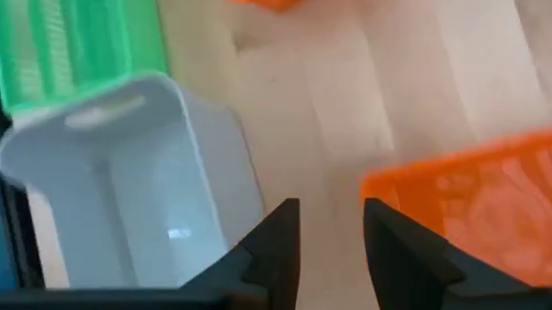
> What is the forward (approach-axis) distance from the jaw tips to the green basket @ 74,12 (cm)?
Approx. 22 cm.
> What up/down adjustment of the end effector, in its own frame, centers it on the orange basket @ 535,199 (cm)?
Down: 5 cm.
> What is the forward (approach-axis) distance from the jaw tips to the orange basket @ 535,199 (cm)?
Approx. 10 cm.
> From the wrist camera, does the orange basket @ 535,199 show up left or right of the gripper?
Right.
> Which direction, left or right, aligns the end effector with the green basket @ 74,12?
Left.
